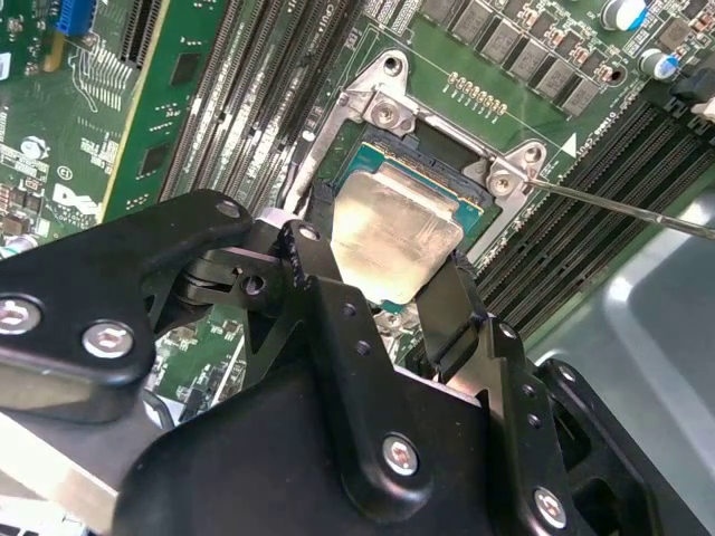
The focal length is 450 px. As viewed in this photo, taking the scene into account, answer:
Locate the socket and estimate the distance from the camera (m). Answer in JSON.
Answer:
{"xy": [437, 166], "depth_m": 0.147}

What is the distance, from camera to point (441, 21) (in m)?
0.13

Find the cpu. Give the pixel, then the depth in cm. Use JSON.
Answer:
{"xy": [392, 235], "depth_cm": 14.3}

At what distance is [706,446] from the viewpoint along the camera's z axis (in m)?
0.13

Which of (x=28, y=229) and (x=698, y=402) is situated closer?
(x=698, y=402)

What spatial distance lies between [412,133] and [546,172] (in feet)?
0.16

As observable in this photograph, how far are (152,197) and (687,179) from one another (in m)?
0.18

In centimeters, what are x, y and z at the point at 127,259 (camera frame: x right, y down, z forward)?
(-3.9, -0.1, 7.6)

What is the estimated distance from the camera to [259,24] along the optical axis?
0.419ft

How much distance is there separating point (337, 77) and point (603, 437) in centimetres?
12.0

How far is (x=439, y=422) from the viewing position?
0.267ft

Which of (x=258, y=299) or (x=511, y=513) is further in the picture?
(x=258, y=299)

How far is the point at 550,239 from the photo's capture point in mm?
167

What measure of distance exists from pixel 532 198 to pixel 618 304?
58 millimetres

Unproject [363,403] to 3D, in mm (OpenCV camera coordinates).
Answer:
(1, 21, 66)

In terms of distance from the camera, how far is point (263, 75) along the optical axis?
13.6 cm

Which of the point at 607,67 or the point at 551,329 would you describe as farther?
the point at 551,329

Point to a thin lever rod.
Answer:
(627, 208)

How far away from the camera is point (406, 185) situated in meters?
0.14

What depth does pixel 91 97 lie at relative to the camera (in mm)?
141
